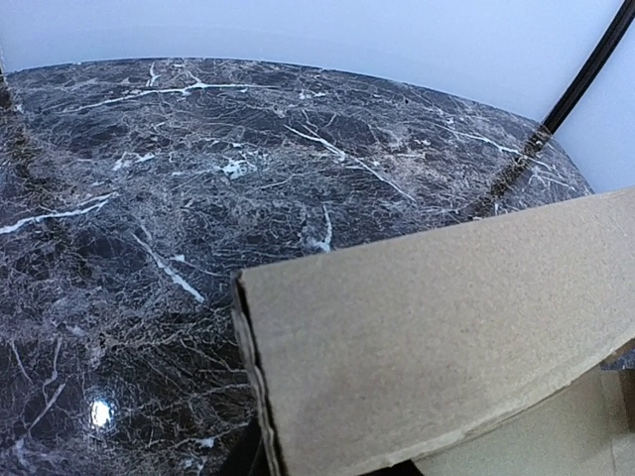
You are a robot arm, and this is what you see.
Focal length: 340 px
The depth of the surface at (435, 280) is 7.6 centimeters.
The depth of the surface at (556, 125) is 66.9 centimeters.
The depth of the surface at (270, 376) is 6.2 centimeters.
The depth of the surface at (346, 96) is 45.4 centimeters.
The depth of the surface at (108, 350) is 20.0 centimeters.
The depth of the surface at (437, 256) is 8.1 centimeters.
